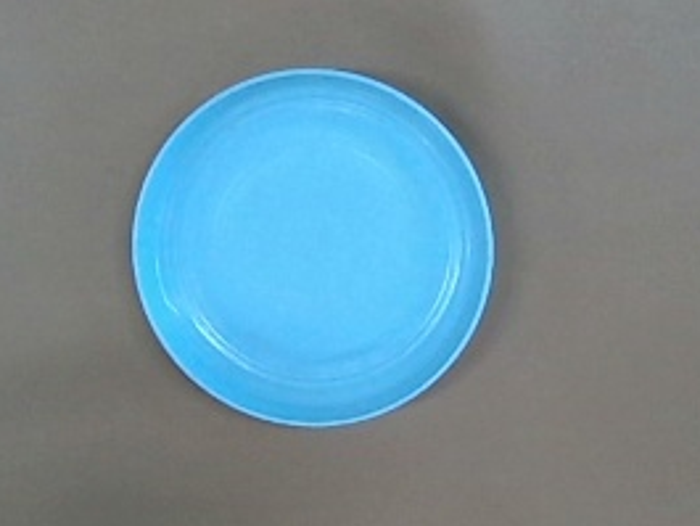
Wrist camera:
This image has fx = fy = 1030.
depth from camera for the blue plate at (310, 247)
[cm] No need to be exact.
58 centimetres
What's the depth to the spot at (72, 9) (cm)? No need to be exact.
57 centimetres
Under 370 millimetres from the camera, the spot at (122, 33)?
No
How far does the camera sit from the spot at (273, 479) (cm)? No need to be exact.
61 centimetres
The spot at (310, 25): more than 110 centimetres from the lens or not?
No
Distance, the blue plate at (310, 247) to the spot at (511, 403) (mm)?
146 millimetres
